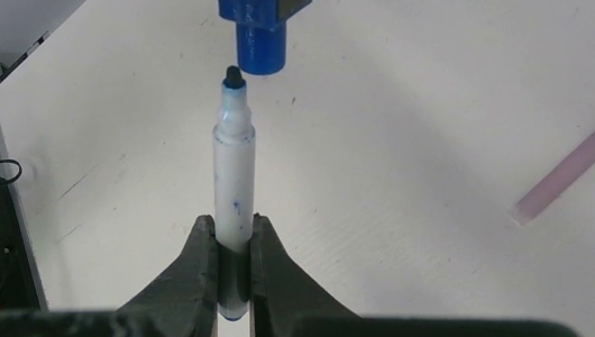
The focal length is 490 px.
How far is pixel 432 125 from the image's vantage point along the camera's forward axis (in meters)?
0.324

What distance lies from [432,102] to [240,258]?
0.244 m

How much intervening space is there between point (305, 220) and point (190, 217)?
0.095 m

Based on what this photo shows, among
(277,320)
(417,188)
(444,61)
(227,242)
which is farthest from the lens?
(444,61)

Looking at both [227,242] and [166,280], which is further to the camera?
[227,242]

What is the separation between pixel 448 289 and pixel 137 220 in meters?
0.240

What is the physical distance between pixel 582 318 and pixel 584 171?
0.078m

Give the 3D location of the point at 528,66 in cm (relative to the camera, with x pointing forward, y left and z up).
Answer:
(31.5, -14.1, 6.3)

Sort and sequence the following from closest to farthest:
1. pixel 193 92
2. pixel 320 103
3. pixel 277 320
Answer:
pixel 277 320 < pixel 320 103 < pixel 193 92

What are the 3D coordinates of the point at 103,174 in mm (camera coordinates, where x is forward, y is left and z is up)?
(419, 174, -6)

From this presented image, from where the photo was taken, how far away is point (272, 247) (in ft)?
0.363

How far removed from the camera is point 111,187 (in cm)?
41.1

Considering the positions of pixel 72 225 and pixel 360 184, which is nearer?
pixel 360 184

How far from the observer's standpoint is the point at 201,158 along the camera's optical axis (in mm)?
383

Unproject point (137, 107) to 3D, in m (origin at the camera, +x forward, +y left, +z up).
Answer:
(0.432, 0.148, 0.056)

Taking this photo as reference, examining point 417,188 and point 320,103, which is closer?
point 417,188

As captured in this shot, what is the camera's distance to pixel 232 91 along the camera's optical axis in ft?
0.301

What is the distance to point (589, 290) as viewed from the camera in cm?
26.3

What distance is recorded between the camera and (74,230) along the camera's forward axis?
1.345 feet

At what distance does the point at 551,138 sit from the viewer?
0.295 meters

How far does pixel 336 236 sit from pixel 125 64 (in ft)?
0.917

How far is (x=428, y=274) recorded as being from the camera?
0.962ft

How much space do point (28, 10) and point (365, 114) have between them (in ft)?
1.576
